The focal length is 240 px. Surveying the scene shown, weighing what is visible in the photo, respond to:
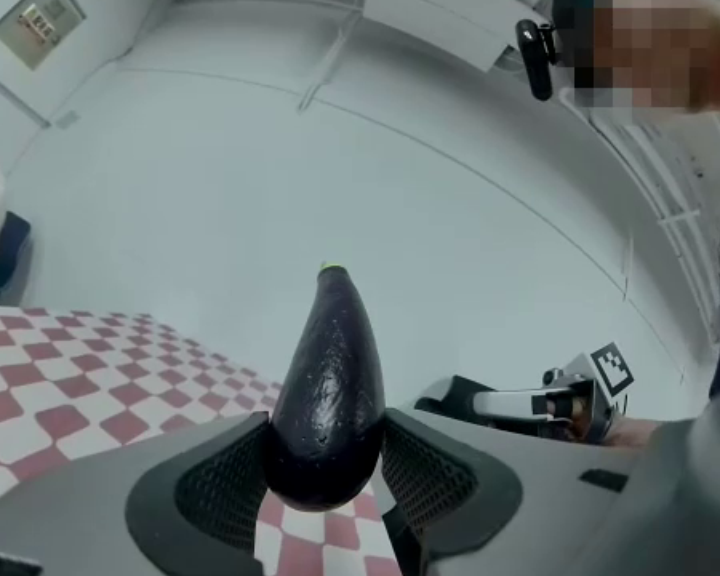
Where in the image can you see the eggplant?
(327,392)

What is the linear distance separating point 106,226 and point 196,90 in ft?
3.172

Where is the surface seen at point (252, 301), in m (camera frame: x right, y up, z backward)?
(-0.456, -0.058, -0.956)

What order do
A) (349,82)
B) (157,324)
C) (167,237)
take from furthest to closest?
(349,82) → (167,237) → (157,324)

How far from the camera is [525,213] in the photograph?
50.02 inches

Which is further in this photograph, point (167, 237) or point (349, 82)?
point (349, 82)

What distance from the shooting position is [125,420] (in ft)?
0.928

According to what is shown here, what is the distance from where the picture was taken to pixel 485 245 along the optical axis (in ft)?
3.895

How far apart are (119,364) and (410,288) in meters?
1.077

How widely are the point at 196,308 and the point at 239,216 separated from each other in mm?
457

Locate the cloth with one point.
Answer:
[7, 378]

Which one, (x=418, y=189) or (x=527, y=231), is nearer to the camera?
(x=418, y=189)

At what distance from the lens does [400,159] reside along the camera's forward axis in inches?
45.60

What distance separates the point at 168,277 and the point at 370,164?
110.7 cm

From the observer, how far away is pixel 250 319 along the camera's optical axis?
94.6 centimetres

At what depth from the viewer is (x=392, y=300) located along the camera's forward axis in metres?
1.062

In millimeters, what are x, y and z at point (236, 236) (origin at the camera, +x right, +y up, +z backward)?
(-547, 236, -974)

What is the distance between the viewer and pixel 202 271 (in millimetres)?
929

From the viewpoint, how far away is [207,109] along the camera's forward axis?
39.78 inches
